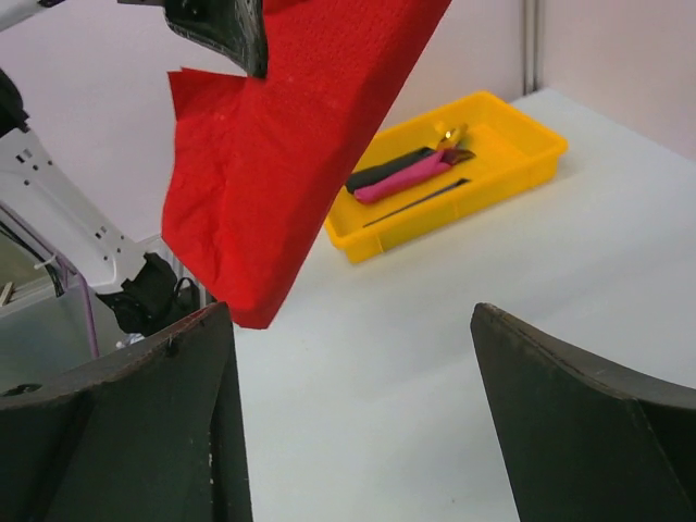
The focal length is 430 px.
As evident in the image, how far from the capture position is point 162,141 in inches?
29.83

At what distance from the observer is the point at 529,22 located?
0.78m

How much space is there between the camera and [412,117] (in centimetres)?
85.6

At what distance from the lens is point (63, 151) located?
72.4cm

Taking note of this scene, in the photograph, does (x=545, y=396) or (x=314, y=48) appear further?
(x=314, y=48)

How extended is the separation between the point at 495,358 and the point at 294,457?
1.295 ft

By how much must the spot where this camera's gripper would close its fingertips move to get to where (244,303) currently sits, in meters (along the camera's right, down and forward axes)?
(-0.046, 0.001, 0.034)

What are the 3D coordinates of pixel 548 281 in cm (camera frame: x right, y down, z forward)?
(24.2, 2.2, 52.4)

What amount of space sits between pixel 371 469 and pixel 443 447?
75 mm

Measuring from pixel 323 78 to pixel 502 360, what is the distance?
9.8cm

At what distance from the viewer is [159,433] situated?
0.10 meters

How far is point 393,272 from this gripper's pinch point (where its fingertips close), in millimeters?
465

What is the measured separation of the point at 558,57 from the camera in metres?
0.78

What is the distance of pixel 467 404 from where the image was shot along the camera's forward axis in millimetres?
446

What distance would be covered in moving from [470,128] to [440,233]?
28.3cm

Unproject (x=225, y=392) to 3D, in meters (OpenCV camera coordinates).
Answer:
(-0.165, 0.166, 0.549)

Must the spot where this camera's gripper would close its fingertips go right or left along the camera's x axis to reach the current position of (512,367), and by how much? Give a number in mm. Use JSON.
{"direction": "right", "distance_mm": 44}

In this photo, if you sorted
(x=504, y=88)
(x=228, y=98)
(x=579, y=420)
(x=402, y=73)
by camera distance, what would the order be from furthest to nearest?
(x=504, y=88)
(x=228, y=98)
(x=402, y=73)
(x=579, y=420)

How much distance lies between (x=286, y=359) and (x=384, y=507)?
222 mm

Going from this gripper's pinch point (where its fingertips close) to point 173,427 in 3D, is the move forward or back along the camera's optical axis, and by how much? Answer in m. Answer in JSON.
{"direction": "back", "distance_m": 0.044}

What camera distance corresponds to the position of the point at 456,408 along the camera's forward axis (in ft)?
1.46

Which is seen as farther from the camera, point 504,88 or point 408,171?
point 504,88

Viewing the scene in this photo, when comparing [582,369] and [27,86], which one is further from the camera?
[27,86]

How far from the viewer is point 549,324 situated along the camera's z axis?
483 millimetres

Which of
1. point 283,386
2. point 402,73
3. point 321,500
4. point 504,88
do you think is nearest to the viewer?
point 402,73

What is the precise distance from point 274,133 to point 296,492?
0.40m

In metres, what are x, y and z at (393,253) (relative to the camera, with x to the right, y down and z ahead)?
(0.060, -0.014, 0.637)
